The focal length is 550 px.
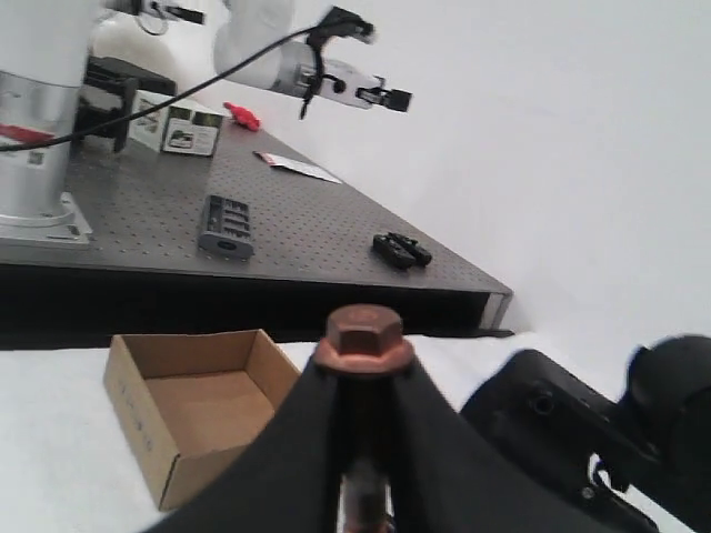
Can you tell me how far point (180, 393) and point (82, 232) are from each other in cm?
22.2

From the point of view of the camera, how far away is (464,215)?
1124 mm

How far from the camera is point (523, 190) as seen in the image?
1.017 m

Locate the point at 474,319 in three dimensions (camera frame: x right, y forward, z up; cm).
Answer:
(21.3, 98.4, -13.7)

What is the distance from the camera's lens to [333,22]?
752mm

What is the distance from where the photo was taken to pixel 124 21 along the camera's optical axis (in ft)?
6.722

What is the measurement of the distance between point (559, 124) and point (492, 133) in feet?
0.462

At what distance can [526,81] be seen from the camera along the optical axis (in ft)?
3.341

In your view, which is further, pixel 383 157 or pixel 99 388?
pixel 383 157

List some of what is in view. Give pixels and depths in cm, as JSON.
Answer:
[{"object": "box", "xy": [190, 412], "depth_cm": 48.9}]

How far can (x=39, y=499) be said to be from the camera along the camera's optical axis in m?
0.363

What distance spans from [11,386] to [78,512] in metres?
0.141

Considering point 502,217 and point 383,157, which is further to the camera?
point 383,157

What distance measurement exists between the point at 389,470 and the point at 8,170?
57.2 centimetres

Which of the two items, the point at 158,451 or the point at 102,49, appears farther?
the point at 102,49

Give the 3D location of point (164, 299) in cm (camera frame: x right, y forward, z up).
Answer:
(-21.5, 62.0, -6.4)

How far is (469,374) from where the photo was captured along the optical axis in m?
0.757

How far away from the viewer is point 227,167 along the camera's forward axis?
114.5cm
